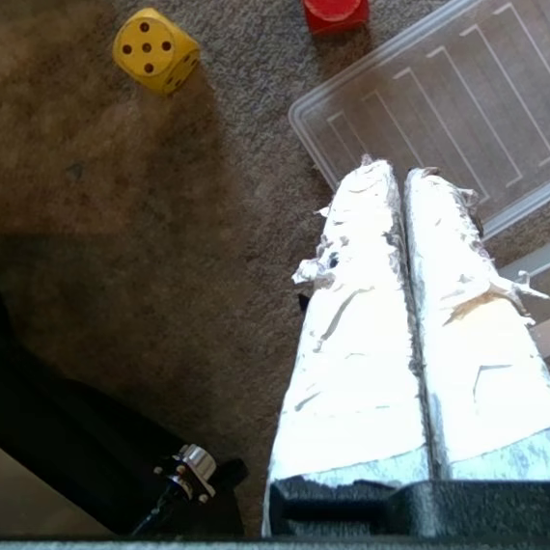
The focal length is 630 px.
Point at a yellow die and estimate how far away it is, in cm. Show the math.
Location: (152, 47)
Edge pixels: (134, 77), (175, 25)
Span in the image = sqrt((175 - 134)**2 + (77 - 25)**2) = 66 px
True span ~ 5.1 cm
Distance from the camera = focal length * true span / span in the image = 630 * 5.1 / 66 = 48.7 cm
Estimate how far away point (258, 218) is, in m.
0.541
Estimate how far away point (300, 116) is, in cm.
52.5
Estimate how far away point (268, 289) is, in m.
0.549
